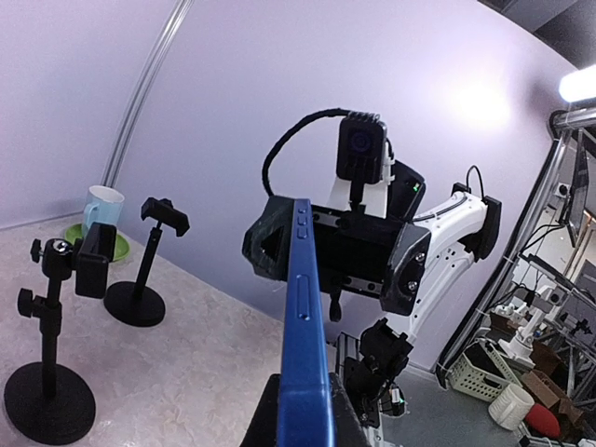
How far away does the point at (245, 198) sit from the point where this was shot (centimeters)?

76.4cm.

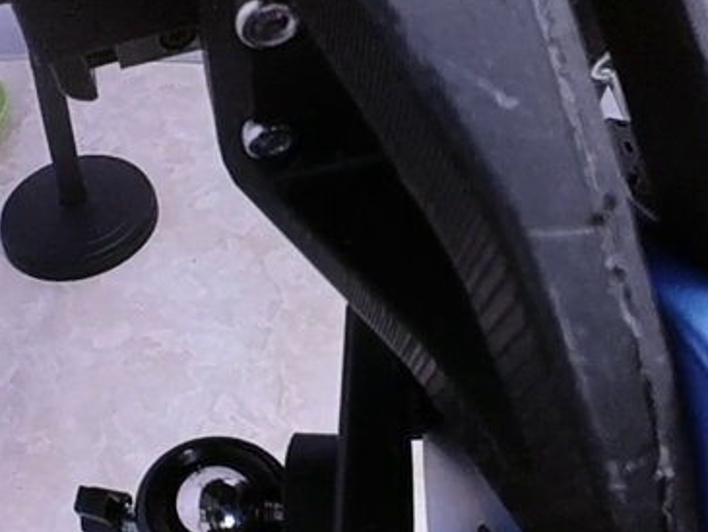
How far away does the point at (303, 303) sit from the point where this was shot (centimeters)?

41.5cm.

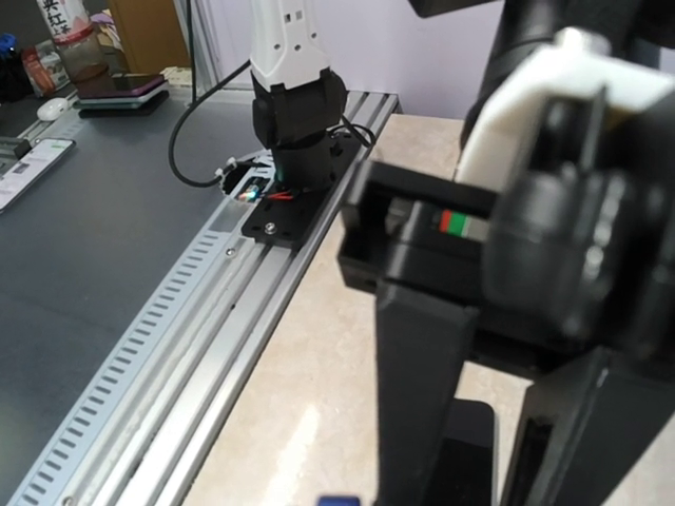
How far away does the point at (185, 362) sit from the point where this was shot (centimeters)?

44.7cm.

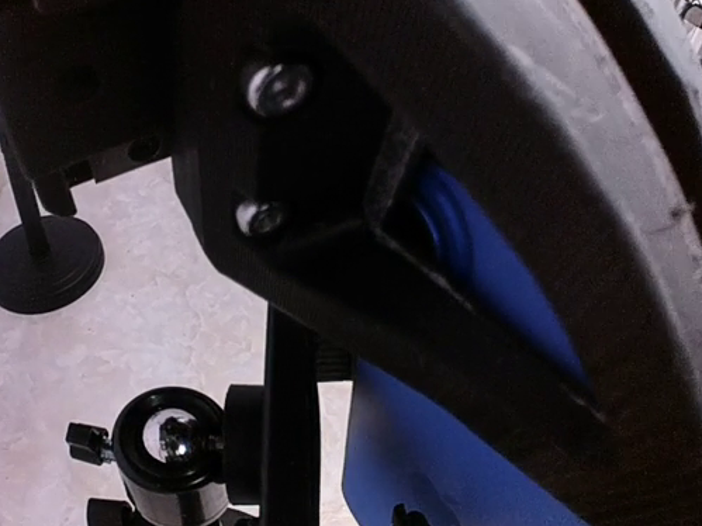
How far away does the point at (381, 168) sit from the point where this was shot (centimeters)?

6.3cm.

